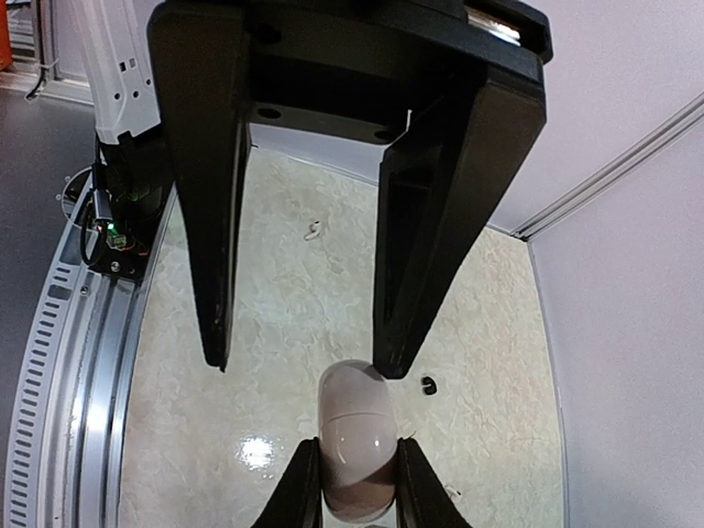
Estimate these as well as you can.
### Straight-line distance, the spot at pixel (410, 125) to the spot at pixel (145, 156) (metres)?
0.297 metres.

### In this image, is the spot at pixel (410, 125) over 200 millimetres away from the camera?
No.

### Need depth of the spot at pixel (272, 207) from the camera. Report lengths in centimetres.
52.1 centimetres.

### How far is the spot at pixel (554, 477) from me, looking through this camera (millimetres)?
539 millimetres.

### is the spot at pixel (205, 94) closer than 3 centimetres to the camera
No.

